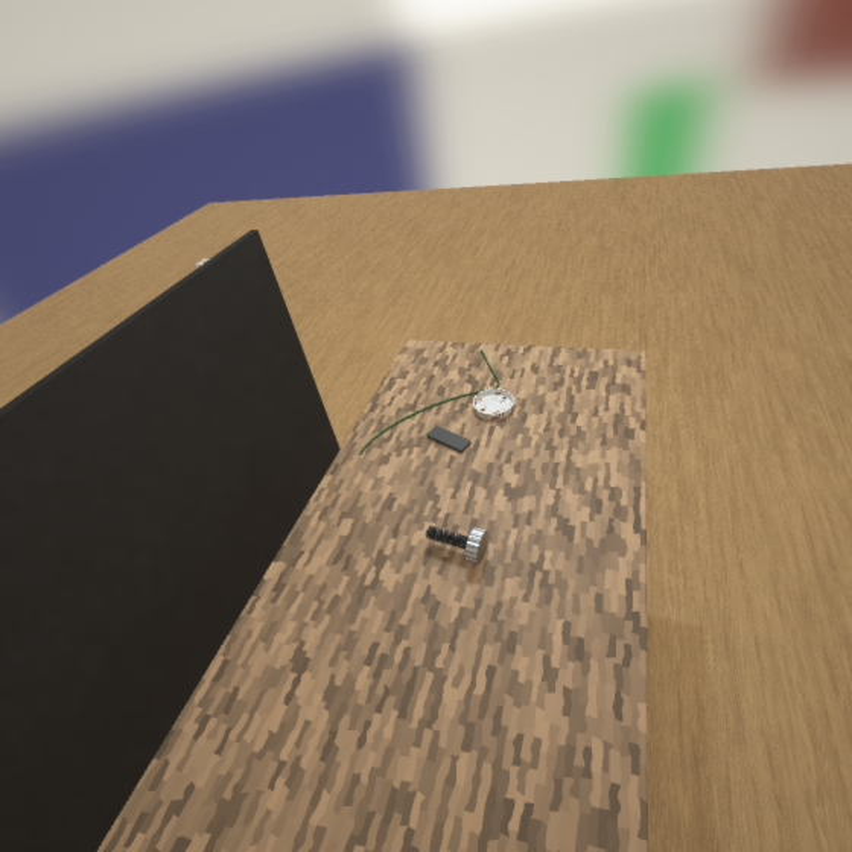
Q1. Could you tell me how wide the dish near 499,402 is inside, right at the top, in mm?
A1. Approx. 73 millimeters

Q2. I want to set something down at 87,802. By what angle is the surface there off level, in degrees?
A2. Approx. 90 degrees

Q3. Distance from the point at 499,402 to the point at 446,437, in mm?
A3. Approx. 135 millimeters

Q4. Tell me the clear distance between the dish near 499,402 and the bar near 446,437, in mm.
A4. Approx. 64 millimeters

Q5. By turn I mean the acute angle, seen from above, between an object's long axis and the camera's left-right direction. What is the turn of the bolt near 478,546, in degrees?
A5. Approx. 25 degrees

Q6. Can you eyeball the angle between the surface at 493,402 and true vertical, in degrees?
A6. Approx. 88 degrees

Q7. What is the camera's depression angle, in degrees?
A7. Approx. 41 degrees

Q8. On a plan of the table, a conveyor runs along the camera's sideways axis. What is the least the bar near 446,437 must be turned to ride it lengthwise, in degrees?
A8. Approx. 40 degrees

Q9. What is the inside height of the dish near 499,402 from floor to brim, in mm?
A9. Approx. 13 millimeters

